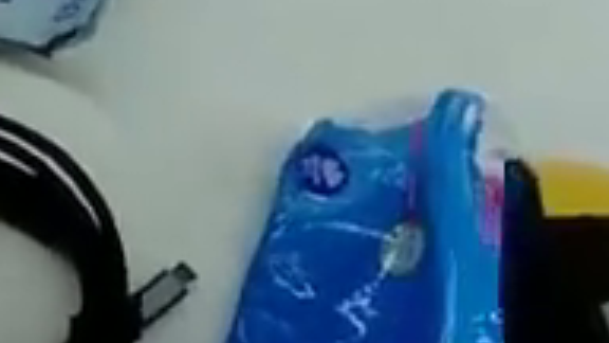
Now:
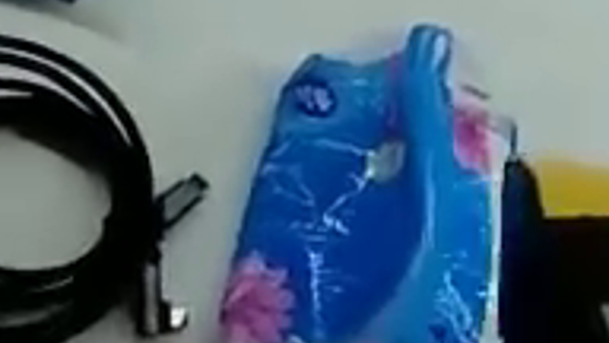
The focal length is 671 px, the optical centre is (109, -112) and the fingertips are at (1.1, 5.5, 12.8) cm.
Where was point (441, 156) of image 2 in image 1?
[465, 246]
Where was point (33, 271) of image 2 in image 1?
out of view
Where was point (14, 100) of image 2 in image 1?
out of view
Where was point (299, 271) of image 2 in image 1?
out of view
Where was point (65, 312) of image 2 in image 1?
out of view
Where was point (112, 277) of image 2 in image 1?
out of view
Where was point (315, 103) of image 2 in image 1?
[323, 177]
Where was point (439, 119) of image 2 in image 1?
[465, 202]
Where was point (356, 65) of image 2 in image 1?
[373, 132]
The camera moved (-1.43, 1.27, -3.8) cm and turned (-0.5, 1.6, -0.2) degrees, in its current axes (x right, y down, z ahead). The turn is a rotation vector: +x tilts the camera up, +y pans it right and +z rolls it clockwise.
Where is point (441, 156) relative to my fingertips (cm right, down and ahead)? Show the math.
Match in image 1: (465, 246)
Lens distortion: too large to triangulate
Estimated depth ≈ 19.2 cm
Right of the camera ≈ 11.1 cm
Down from the camera ≈ 9.0 cm
From the fingertips = (right, down, depth) - fingertips = (11.1, 9.0, 19.2) - (1.1, 5.5, 12.8) = (10.0, 3.5, 6.4) cm
Between the fingers? no
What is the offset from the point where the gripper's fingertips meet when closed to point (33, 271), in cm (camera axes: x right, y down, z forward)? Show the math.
Match in image 1: out of view, so can't triangulate
Estimated depth ≈ 19.0 cm
Right of the camera ≈ -2.5 cm
Down from the camera ≈ 12.3 cm
From the fingertips = (right, down, depth) - fingertips = (-2.5, 12.3, 19.0) - (1.1, 5.5, 12.8) = (-3.6, 6.8, 6.2) cm
Between the fingers? no
